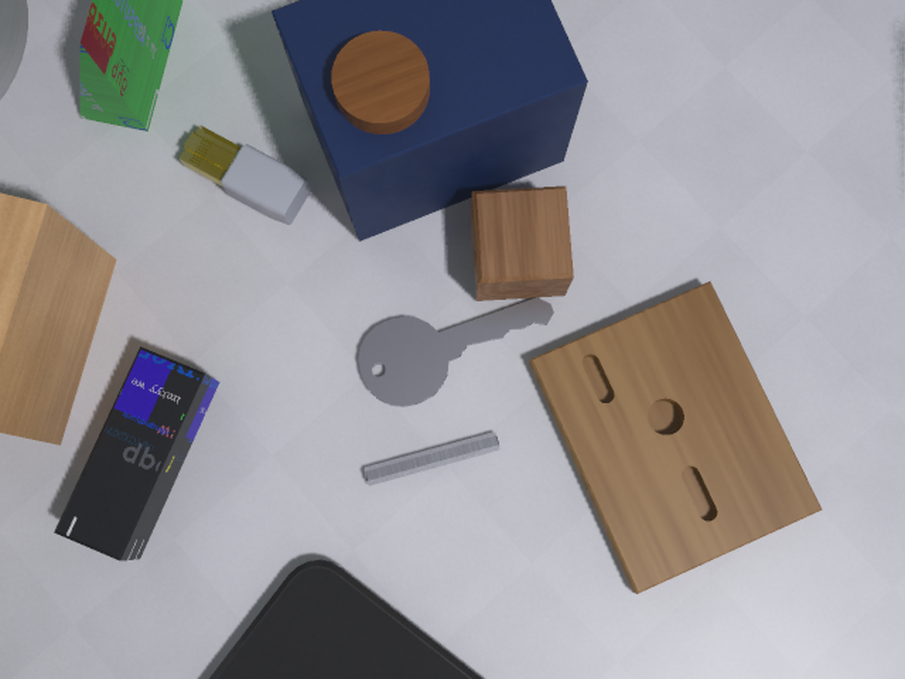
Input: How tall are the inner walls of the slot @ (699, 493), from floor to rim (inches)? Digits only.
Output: 0.2
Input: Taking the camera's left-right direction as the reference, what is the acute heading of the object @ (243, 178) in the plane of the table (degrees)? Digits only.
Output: 29
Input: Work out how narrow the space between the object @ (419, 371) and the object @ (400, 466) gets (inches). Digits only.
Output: 0.5
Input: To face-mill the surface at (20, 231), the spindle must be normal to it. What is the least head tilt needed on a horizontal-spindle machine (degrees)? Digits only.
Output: 90
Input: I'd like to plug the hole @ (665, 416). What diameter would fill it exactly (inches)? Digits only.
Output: 0.4
